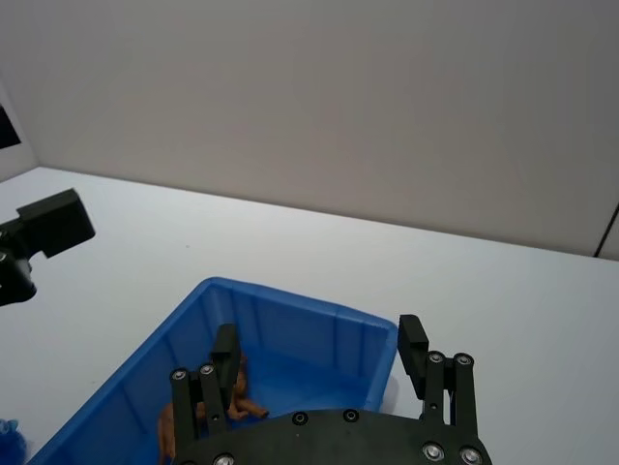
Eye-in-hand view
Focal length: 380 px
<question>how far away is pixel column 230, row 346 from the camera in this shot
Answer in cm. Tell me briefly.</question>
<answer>Pixel column 230, row 346 is at a depth of 16.0 cm.</answer>
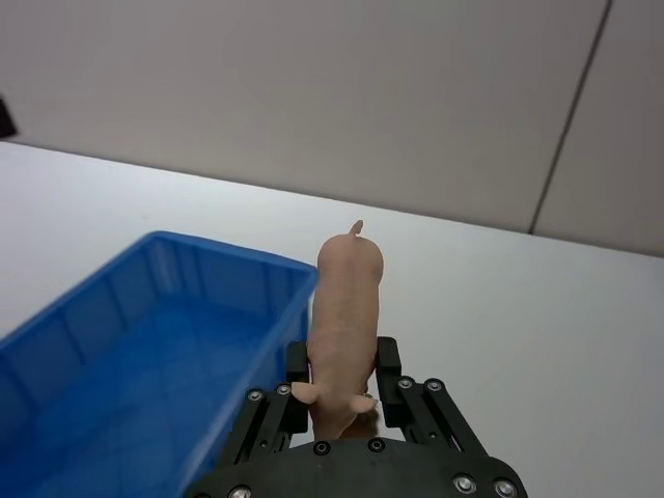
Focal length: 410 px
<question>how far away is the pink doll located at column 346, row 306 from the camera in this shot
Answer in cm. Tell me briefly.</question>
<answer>The pink doll located at column 346, row 306 is at a depth of 16.3 cm.</answer>
